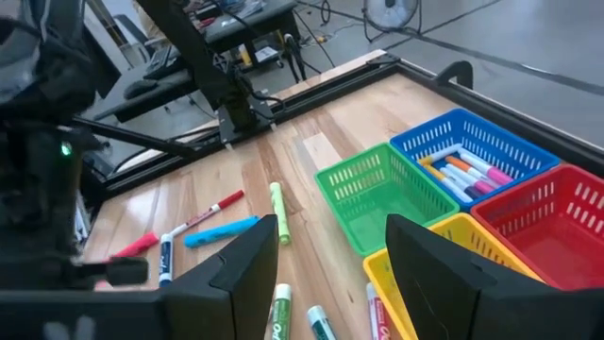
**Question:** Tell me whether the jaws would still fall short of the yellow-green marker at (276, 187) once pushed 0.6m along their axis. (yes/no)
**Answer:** No.

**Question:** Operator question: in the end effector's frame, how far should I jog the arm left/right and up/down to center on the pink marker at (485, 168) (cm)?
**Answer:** Right 21.5cm, then down 7.3cm.

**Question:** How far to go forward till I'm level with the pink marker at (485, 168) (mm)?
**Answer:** Approximately 259mm.

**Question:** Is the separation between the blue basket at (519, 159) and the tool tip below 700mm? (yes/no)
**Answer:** Yes.

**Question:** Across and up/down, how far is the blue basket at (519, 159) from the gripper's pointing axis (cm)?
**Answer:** Right 23.7cm, then down 5.3cm.

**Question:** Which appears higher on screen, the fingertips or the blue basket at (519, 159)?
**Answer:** The blue basket at (519, 159).

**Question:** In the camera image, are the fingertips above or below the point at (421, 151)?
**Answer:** Below.

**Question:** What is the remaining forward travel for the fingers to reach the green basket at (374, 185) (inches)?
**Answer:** Approximately 12.1in.

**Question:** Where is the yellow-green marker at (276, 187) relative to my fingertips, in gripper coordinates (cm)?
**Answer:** Left 5.4cm, then down 13.7cm, then forward 34.8cm.

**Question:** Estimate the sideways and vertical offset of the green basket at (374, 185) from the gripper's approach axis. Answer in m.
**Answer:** Right 0.090m, then down 0.116m.

